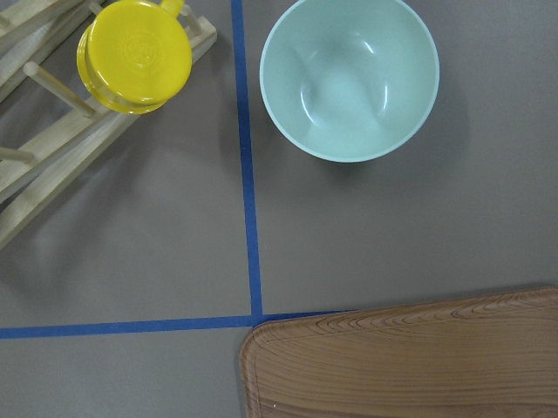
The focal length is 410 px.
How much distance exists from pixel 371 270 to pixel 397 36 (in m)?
0.19

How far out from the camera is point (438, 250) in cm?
35.3

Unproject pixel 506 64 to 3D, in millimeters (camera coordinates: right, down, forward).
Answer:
(198, -128, 352)

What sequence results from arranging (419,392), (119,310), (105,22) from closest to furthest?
1. (105,22)
2. (419,392)
3. (119,310)

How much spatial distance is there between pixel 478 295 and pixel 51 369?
385 mm

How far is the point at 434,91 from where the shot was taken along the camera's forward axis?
11.77 inches

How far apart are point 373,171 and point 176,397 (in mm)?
267

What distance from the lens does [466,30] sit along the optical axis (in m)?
0.35

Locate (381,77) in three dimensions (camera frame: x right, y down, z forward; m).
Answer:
(0.086, -0.114, 0.343)

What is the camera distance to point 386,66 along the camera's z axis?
13.31 inches

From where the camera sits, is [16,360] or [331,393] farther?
[16,360]

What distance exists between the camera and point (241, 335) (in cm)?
36.0

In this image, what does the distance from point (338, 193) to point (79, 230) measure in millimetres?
235

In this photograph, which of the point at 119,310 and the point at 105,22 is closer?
the point at 105,22

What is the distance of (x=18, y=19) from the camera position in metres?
0.32

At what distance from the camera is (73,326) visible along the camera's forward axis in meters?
0.37

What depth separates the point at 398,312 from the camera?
0.34 metres
